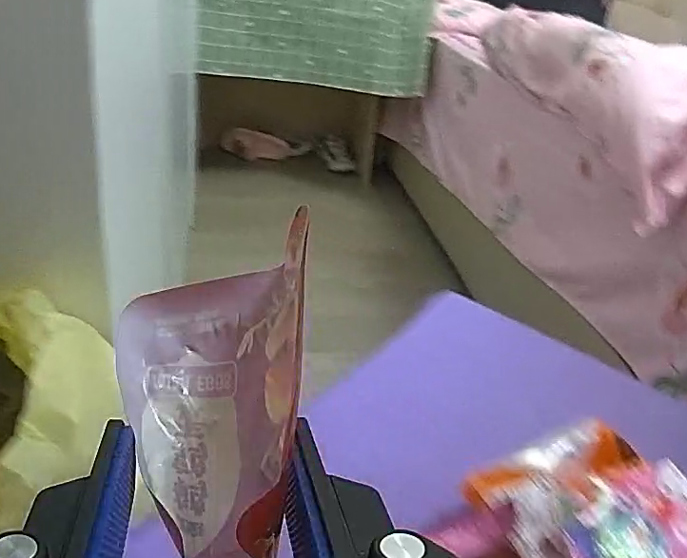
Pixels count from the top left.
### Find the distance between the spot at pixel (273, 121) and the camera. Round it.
Roughly 2.08 m.

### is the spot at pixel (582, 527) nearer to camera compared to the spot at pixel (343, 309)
yes

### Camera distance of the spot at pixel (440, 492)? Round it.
It's about 0.33 m away.

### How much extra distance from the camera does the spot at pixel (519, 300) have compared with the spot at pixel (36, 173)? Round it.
The spot at pixel (519, 300) is 0.82 m farther back.

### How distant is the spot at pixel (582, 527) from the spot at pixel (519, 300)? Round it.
Approximately 0.95 m.

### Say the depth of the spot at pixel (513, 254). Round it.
That's 1.18 m.

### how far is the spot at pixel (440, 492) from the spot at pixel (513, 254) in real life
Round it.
Around 0.92 m.

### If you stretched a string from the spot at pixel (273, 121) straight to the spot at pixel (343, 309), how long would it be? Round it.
Around 1.00 m, point to point.

